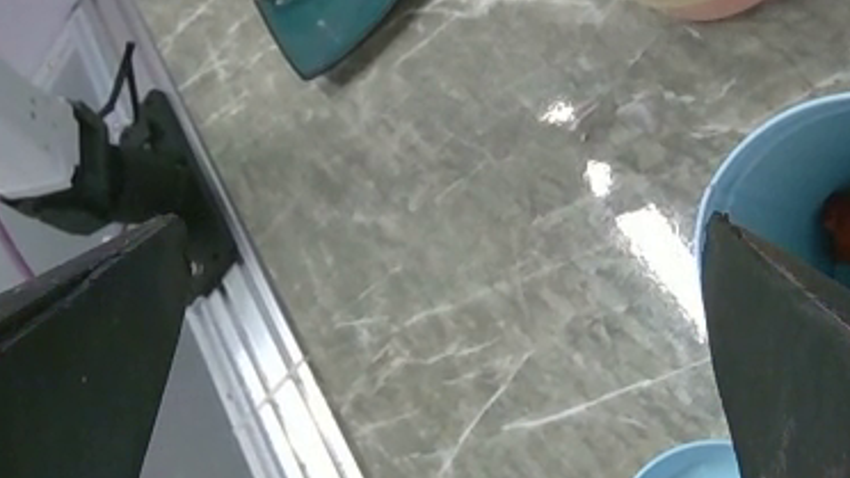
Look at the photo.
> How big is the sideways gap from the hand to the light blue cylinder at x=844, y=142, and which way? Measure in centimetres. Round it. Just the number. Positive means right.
14
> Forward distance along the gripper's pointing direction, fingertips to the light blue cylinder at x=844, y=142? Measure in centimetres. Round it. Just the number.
13
